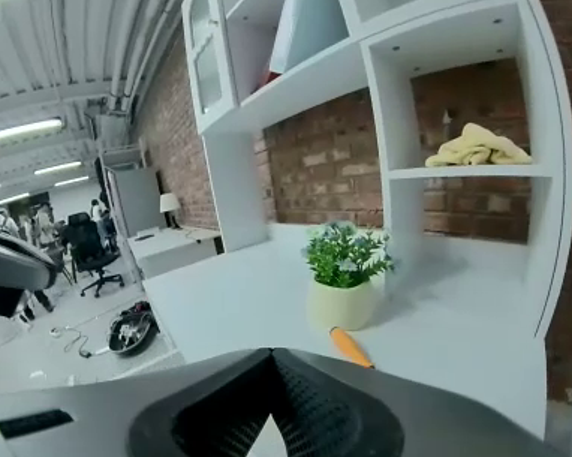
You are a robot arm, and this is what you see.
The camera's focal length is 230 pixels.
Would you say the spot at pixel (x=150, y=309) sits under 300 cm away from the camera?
Yes.

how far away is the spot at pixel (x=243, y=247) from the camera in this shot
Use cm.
Looks like 100.2 cm.

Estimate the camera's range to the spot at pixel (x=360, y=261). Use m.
The spot at pixel (x=360, y=261) sits about 0.376 m away.

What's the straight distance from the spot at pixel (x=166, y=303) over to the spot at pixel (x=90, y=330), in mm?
2124 mm

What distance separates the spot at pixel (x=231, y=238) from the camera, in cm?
96.9 cm from the camera.

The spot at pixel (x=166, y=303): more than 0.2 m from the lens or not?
Yes.

